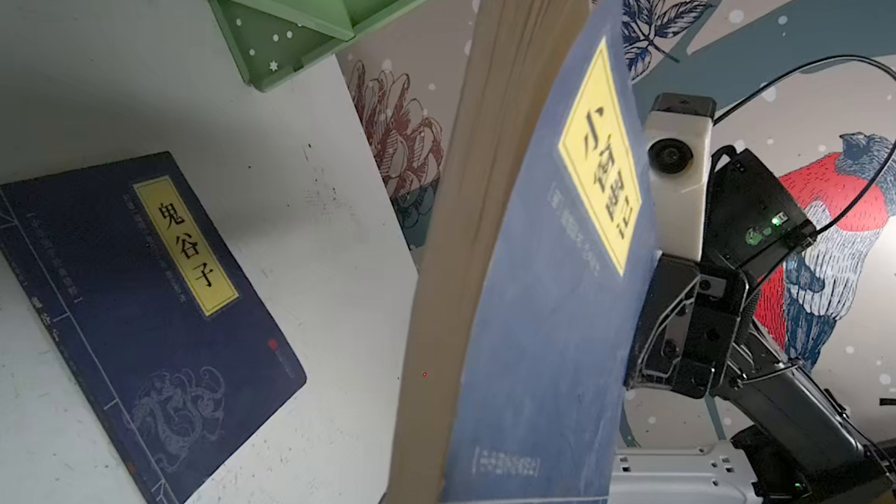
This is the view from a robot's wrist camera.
Suppose a robot must pull the navy book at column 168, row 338, not push it, so it ends up further off-centre in the image. Which side of the navy book should the gripper hold, right or left?
A) left
B) right
-> A
Would the navy book have to move leftward in the picture to reach its centre?
A) no
B) yes
-> A
